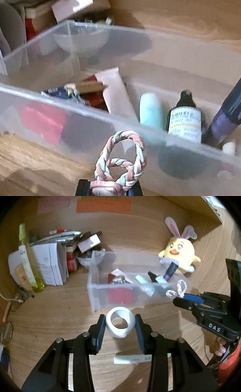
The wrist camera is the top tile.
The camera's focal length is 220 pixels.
Q1. Tell which is farther away: pixel (237, 86) or pixel (224, 185).
A1. pixel (237, 86)

Q2. From the camera's point of view, is pixel (129, 68) or pixel (197, 140) farther away?
A2. pixel (129, 68)

Q3. Under 70cm from the camera, pixel (86, 3)?
A3. Yes.

Q4. How far back from the lens is pixel (149, 140) in centimeters? Leave out the unit.
A4. 13.1

Q5. Estimate how far pixel (197, 140) lies from pixel (237, 86) in the physical scene. [centimeters] Leave out the unit.
A5. 5.7

Q6. Pixel (158, 61) — depth in centimeters? Leave out the unit.
A6. 27.4

Q7. Give an estimate of the distance between pixel (129, 68) and pixel (224, 185). [centimeters] Leave out the unit.
A7. 20.6

